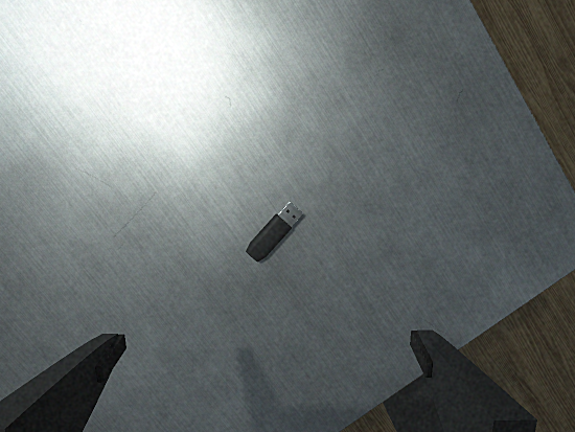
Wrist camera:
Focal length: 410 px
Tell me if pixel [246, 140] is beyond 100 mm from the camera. yes
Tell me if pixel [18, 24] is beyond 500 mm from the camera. no
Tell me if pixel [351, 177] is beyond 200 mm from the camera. yes
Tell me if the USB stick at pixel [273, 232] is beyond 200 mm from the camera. yes
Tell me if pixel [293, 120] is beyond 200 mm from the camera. yes
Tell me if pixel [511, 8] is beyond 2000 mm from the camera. no
